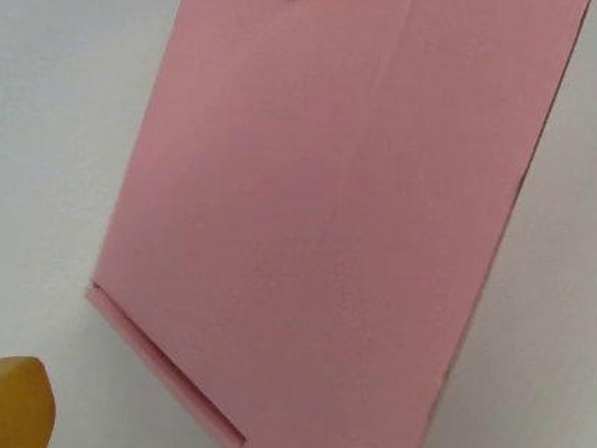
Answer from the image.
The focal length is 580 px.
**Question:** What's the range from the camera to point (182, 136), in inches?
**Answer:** 7.5 inches

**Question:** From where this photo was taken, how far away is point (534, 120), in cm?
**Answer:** 9.9 centimeters

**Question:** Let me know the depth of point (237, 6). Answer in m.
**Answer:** 0.173 meters

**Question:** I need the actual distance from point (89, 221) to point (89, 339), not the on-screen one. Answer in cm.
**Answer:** 6.0 centimeters

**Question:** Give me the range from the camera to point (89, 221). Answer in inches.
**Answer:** 11.7 inches

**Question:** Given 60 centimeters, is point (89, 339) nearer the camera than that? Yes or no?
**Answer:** yes

